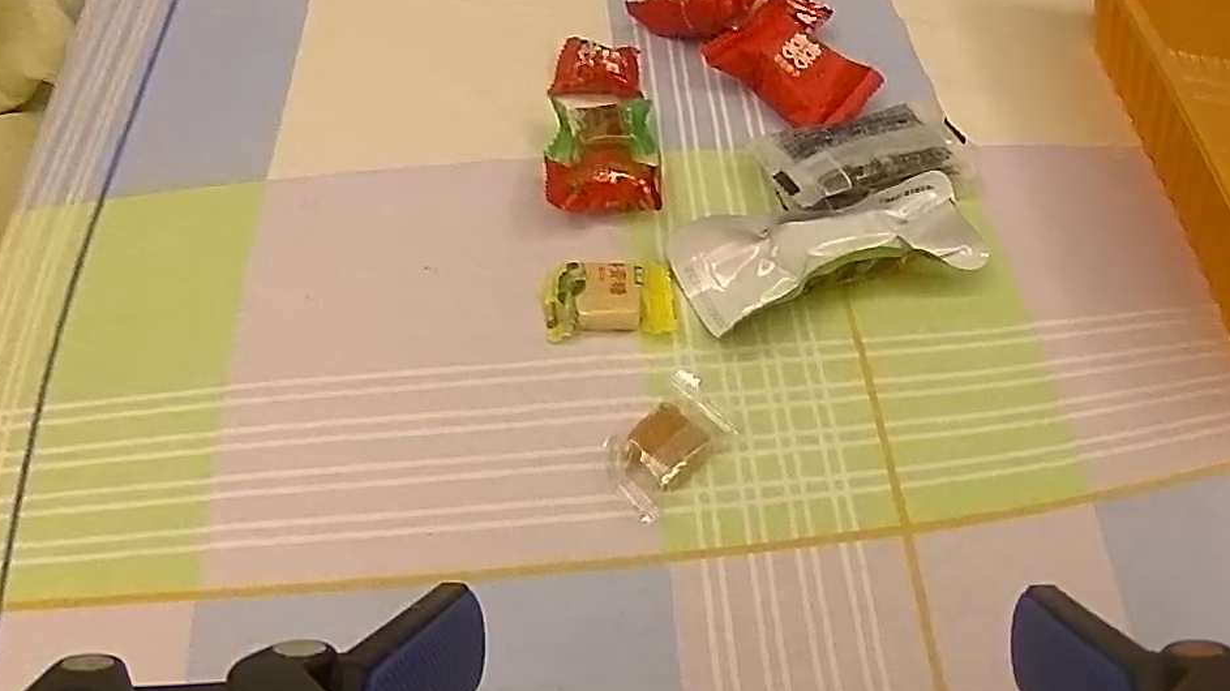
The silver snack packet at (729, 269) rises 1.0 inches from the work surface.
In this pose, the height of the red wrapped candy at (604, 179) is 0.7 inches.
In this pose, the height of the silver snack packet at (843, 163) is 0.8 inches.
